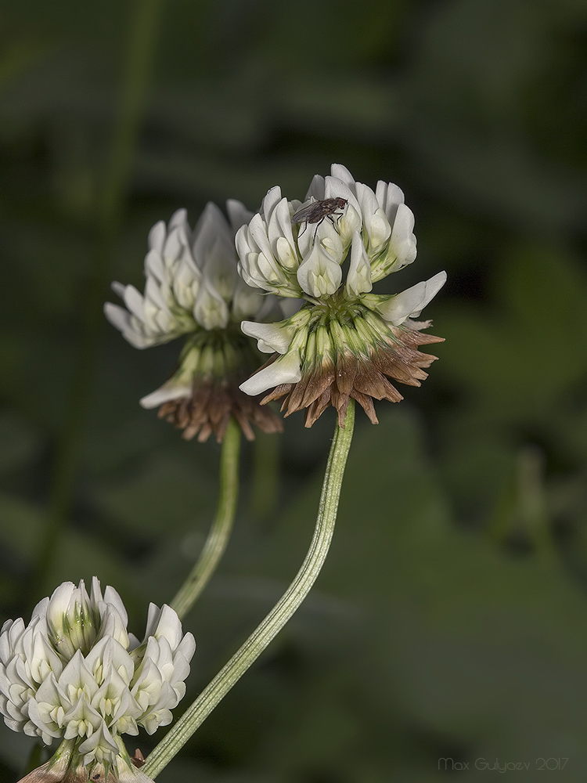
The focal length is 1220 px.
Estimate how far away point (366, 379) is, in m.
0.11
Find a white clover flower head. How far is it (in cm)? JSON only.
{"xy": [336, 303], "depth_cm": 10.8}
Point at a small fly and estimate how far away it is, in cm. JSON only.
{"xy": [319, 211], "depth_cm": 10.4}
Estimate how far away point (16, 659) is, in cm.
9.9
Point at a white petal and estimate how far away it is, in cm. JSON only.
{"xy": [412, 300], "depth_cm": 10.4}
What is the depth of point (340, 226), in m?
0.11
